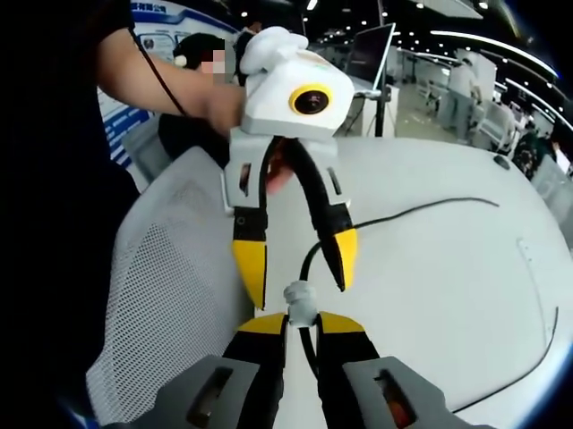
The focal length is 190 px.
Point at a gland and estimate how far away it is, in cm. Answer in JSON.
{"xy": [303, 301], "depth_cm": 11.2}
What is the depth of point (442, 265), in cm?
22.3
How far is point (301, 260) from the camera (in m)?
0.27
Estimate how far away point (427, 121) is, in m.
2.54
